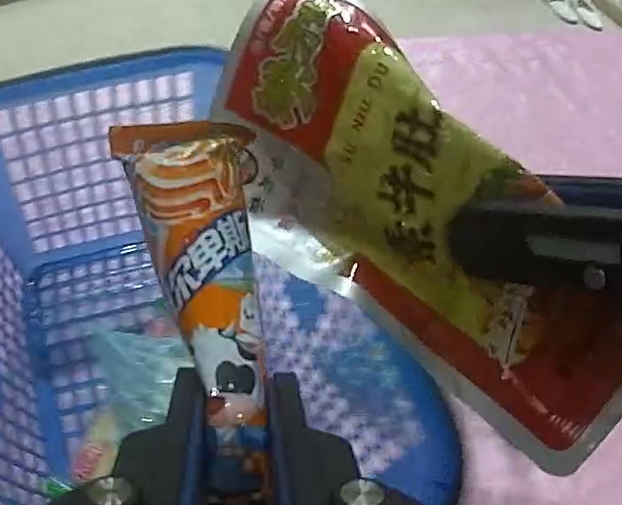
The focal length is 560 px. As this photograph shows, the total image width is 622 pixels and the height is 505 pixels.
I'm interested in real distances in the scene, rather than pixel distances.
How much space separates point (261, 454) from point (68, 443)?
0.685 ft

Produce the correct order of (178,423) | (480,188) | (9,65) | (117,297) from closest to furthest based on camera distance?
(178,423) → (480,188) → (117,297) → (9,65)

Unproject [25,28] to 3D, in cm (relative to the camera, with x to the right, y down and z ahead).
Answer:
(-69.6, -56.2, 117.6)

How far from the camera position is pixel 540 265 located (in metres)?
0.110

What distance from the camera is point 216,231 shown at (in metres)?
0.122

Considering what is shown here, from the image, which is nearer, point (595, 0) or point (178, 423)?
point (178, 423)

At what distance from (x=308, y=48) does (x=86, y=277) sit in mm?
240

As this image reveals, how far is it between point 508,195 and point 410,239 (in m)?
0.030

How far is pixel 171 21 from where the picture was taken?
4.111ft

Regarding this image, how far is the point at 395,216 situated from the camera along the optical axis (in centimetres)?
14.1

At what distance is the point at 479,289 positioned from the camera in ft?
0.446

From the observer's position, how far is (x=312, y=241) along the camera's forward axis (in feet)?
0.530

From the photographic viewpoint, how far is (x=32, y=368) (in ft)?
0.924

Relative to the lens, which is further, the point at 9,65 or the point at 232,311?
the point at 9,65

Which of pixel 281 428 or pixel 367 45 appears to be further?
pixel 367 45

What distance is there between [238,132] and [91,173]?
198 millimetres

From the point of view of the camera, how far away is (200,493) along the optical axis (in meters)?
0.094

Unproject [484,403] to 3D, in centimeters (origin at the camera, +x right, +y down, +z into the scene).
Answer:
(4.7, 4.0, 14.0)

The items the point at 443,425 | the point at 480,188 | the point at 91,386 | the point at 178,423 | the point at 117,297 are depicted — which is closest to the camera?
the point at 178,423

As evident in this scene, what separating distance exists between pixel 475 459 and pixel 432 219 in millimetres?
217

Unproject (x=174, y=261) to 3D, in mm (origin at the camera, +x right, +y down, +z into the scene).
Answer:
(-30, 2, 120)

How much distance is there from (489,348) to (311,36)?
0.310 feet

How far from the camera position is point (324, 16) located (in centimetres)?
14.3
